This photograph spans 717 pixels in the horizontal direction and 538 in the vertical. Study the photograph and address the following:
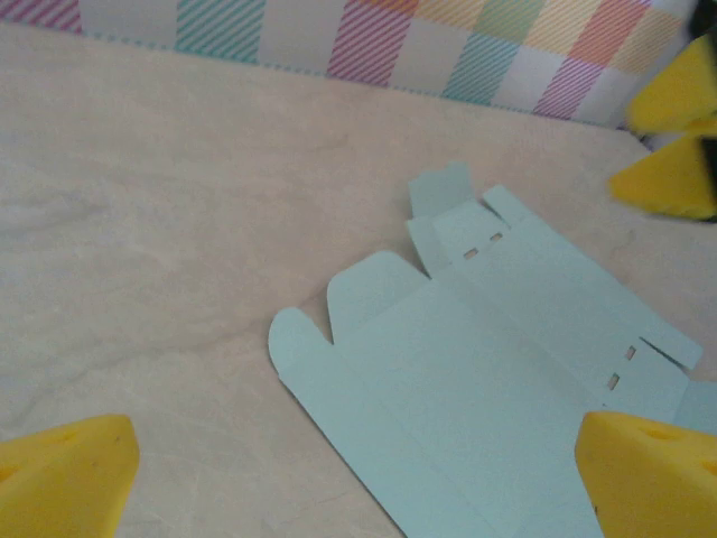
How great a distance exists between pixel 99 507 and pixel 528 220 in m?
0.442

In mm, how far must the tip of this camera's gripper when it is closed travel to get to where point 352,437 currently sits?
155

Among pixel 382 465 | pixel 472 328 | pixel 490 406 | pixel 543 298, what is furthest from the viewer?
pixel 543 298

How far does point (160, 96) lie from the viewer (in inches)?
15.32

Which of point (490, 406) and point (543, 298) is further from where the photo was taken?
point (543, 298)

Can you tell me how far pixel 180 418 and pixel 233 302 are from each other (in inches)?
3.07

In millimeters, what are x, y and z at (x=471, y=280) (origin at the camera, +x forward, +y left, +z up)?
(357, -96, -8)

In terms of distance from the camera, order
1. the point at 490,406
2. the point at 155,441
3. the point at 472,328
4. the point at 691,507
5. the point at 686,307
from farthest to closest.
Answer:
the point at 686,307
the point at 472,328
the point at 490,406
the point at 155,441
the point at 691,507

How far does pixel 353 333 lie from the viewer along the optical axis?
28.5 cm

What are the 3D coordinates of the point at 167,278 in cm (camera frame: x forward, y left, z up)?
(26.7, 11.3, -0.5)

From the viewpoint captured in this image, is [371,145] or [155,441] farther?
[371,145]

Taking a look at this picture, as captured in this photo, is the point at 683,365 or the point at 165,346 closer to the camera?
the point at 165,346

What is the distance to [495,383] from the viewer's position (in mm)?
293

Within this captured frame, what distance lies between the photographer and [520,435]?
27.2 cm

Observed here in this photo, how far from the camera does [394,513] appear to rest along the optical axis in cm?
21.8

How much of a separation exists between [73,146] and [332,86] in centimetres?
28.9

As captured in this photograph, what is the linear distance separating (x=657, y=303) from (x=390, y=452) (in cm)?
33.8

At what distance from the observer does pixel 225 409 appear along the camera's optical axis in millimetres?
226

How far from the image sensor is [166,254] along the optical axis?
0.279 meters

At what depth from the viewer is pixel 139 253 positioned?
0.273 m

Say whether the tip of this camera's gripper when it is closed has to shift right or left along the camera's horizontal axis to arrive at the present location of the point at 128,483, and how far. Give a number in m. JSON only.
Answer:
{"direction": "left", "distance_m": 0.048}

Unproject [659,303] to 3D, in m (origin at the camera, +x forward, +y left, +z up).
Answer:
(0.423, -0.299, -0.032)

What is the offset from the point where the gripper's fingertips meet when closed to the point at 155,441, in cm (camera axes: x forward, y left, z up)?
(11.3, 9.4, -4.5)

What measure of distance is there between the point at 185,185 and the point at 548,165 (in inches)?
17.46

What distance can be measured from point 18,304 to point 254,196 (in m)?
0.169

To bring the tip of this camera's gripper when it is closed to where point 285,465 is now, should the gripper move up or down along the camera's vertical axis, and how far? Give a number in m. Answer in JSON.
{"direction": "down", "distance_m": 0.062}

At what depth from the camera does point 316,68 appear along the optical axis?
0.537 meters
